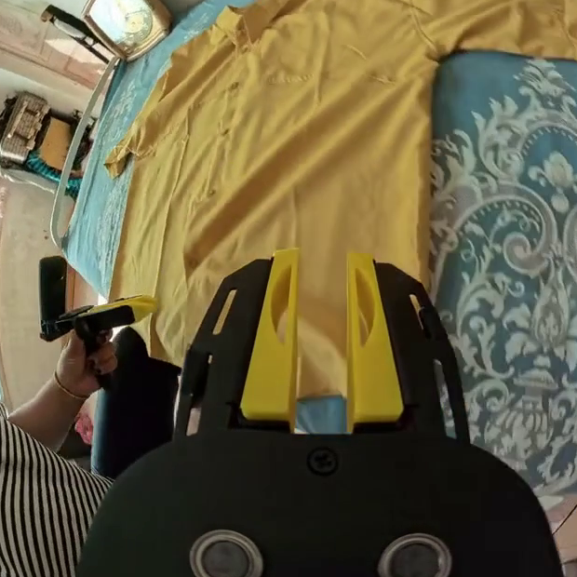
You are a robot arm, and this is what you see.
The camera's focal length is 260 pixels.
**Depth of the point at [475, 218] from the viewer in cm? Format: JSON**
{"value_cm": 18.1}

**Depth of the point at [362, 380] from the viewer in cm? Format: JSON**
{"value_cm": 6.7}

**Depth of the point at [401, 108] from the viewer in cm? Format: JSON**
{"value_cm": 20.5}

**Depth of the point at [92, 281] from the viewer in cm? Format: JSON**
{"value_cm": 63.5}

